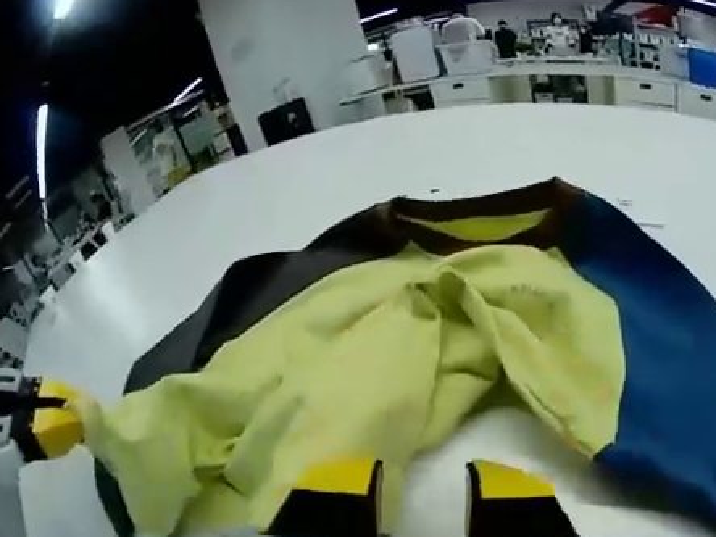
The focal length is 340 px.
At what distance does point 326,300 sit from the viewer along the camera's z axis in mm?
250

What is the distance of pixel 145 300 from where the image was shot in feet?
1.368

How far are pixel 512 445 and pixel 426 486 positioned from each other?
4.0 centimetres

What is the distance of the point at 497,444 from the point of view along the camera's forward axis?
0.121 m

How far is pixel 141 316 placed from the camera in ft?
1.239

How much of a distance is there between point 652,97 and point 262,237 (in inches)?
81.23

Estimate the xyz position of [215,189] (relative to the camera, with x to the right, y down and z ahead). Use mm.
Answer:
(-416, -231, 903)

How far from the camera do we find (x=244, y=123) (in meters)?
2.760

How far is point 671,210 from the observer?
0.210m

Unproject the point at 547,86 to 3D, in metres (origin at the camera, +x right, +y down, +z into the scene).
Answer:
(2.259, -2.423, 3.390)

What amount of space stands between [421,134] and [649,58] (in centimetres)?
500.6

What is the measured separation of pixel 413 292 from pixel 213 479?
15.0 centimetres

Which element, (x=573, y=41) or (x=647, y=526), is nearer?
(x=647, y=526)

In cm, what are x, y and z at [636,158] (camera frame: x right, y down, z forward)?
(34.7, -15.7, 31.4)

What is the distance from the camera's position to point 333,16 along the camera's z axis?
2377 mm

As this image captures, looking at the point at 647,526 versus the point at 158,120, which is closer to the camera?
the point at 647,526

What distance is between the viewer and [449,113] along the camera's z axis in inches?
29.87

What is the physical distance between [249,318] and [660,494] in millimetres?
290

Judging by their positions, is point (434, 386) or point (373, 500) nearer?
point (373, 500)

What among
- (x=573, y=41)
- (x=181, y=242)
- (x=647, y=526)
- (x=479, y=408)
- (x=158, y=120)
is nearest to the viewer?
(x=647, y=526)

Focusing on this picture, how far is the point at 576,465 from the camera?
99 millimetres

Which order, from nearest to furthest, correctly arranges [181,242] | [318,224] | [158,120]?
[318,224], [181,242], [158,120]

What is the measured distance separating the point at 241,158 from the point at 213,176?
160mm
